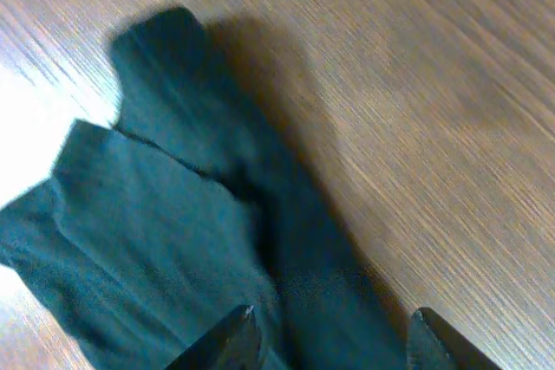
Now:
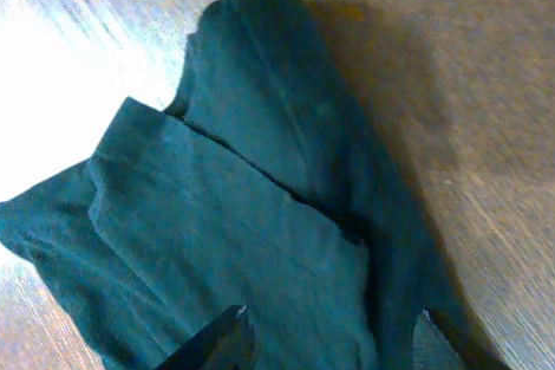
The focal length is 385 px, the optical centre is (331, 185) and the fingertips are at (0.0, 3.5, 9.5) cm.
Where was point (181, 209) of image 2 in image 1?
[125, 203]
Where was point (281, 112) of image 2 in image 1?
[181, 111]
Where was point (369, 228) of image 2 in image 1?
[262, 193]
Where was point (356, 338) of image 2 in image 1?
[258, 280]
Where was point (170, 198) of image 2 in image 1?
[116, 195]
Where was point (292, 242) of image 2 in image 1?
[206, 214]
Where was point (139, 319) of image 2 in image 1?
[103, 301]
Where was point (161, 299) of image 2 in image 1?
[117, 281]
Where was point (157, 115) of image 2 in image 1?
[103, 131]
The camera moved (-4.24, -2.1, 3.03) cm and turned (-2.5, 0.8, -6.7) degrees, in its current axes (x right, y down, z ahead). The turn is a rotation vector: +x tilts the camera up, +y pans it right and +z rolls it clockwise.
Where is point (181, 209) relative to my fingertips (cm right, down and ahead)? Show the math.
Match in image 1: (125, 203)
Lens distortion: small
Corrected for the turn = (125, 203) rotated by (2.5, -0.8, 6.7) degrees = (118, 162)
Shift in x = 118 - 181 = -63 px
Pixels from centre = 118 - 331 = -213 px
Depth = (focal length × move right - pixels from centre × move ahead) / shift = (385 × (-4.24) - (-213) × 3.03) / (-63) = (-1632.4 - (-645.39)) / (-63) = -987.01 / (-63) = 15.7 cm
Right of the camera = (x - centre x) × depth / focal length = (181 - 331) × 15.7 / 385 = -6.1 cm
Down from the camera = (y - centre y) × depth / focal length = (209 - 185) × 15.7 / 385 = 1.0 cm
Offset = (right, down, depth) - fingertips = (-6.1, 1.0, 15.7) - (0.0, 3.5, 9.5) = (-6.1, -2.5, 6.2) cm
Is that point where the fingertips would close? no
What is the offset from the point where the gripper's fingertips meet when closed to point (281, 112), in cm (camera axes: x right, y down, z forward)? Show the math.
Match in image 1: (181, 111)
Lens distortion: small
Corrected for the turn = (181, 111) rotated by (2.5, -0.8, 6.7) degrees = (184, 75)
Shift in x = 184 - 281 = -97 px
Pixels from centre = 184 - 331 = -147 px
Depth = (focal length × move right - pixels from centre × move ahead) / shift = (385 × (-4.24) - (-147) × 3.03) / (-97) = (-1632.4 - (-445.41)) / (-97) = -1186.99 / (-97) = 12.2 cm
Right of the camera = (x - centre x) × depth / focal length = (281 - 331) × 12.2 / 385 = -1.6 cm
Down from the camera = (y - centre y) × depth / focal length = (112 - 185) × 12.2 / 385 = -2.3 cm
Offset = (right, down, depth) - fingertips = (-1.6, -2.3, 12.2) - (0.0, 3.5, 9.5) = (-1.6, -5.8, 2.7) cm
Is that point where the fingertips would close? no
